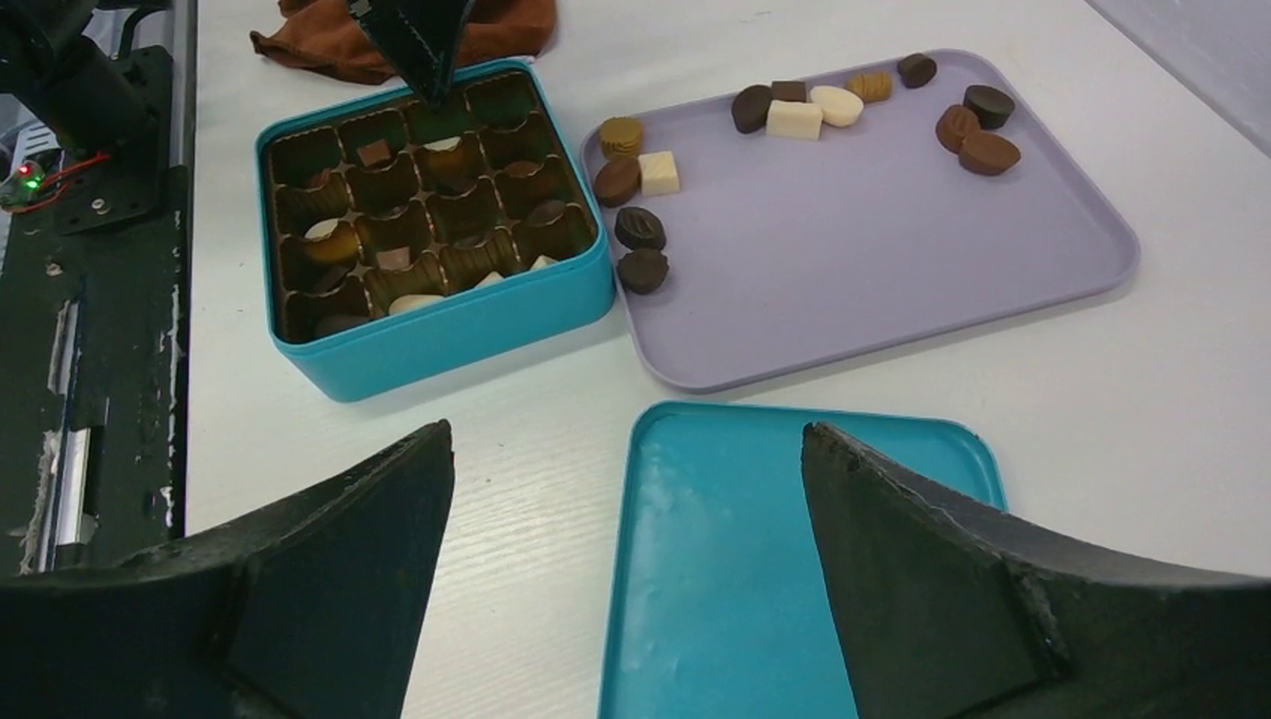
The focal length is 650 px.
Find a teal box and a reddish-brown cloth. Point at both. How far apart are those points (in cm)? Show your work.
Teal box: at (421, 198), depth ≈ 38.2 cm
Reddish-brown cloth: at (319, 44), depth ≈ 50.3 cm
Difference across the image ≈ 19.4 cm
Depth difference = 50.3 - 38.2 = 12.1 cm
Distance = sqrt(difference across the image^2 + depth difference^2) = sqrt(19.4^2 + 12.1^2) = 22.9 cm
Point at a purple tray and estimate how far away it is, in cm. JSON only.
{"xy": [849, 247], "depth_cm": 40.1}
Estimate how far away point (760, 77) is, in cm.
48.7
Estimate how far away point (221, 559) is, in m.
0.07
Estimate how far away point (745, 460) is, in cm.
33.9
